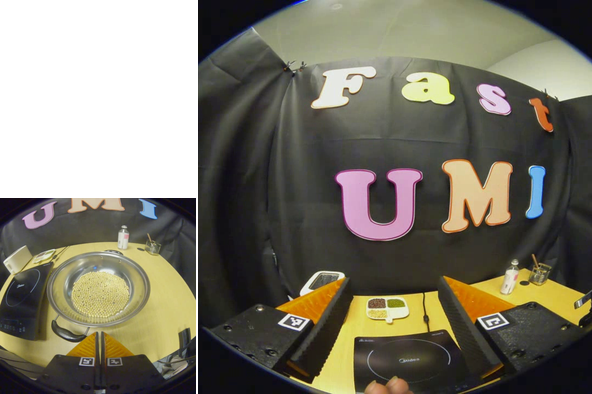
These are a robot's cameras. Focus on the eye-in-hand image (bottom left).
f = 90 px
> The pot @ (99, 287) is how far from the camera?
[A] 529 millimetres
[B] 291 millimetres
B
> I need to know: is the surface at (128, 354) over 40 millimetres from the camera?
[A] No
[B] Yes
B
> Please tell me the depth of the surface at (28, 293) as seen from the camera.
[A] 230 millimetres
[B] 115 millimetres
A
